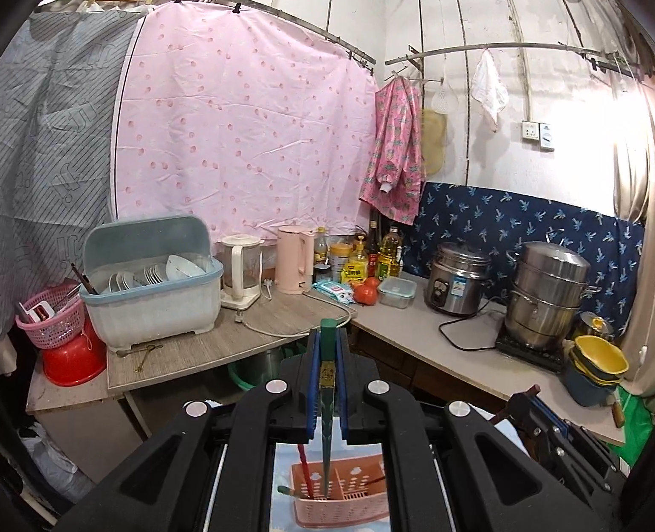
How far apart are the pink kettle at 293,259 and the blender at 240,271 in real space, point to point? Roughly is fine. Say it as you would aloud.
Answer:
Twenty-two centimetres.
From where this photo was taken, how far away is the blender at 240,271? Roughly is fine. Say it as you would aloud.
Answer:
Eighty centimetres.
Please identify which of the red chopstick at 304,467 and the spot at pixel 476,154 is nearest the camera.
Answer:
The red chopstick at 304,467.
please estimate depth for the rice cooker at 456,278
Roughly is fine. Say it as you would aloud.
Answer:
Eighty-nine centimetres.
